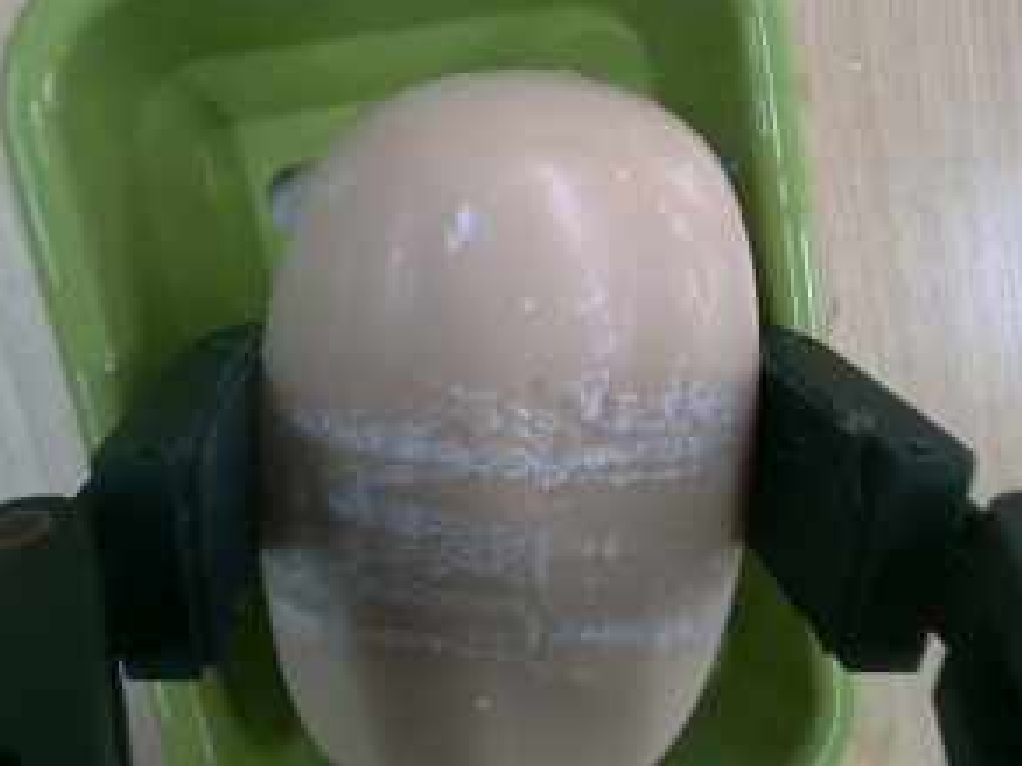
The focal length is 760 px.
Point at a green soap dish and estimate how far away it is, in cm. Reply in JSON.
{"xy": [204, 47], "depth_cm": 9.9}
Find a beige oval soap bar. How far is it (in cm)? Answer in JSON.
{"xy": [512, 330], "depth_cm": 7.3}
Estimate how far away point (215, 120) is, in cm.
10.9
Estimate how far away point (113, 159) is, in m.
0.091
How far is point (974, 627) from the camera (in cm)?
6.7
